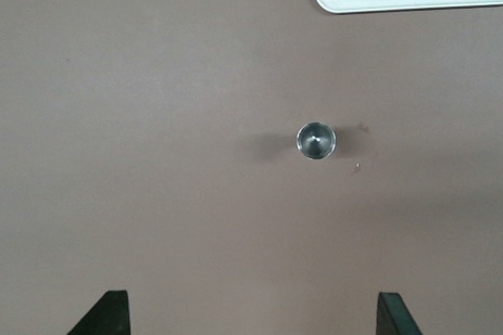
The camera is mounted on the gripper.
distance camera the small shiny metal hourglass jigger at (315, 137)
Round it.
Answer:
Roughly 62 centimetres.
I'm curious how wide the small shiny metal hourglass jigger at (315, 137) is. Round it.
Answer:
Roughly 6 centimetres.
